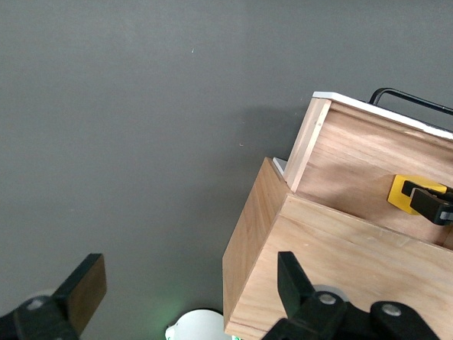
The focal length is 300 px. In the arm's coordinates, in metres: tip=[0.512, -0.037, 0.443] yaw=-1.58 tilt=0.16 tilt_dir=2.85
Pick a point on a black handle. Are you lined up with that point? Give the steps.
Black handle: at (401, 95)
Where the gripper would land: (215, 136)
Gap right in the image ≈ 0.276 m
Gap up in the image ≈ 0.084 m
Image right, in the arm's axes = (cos(yaw), sin(yaw)) = (cos(-1.58), sin(-1.58)) = (-0.009, -1.000)
Image up, in the arm's axes = (-sin(yaw), cos(yaw)) = (1.000, -0.009)
Move = gap right × image right + gap up × image up = 0.276 × (-0.009, -1.000) + 0.084 × (1.000, -0.009) = (0.082, -0.277) m
New position = tip + move = (0.512, -0.037) + (0.082, -0.277) = (0.594, -0.314) m
Distance to move = √(0.082² + (-0.277)²) = 0.289 m
Lined up (within 0.02 m)? 0.289 ≥ 0.02, so no
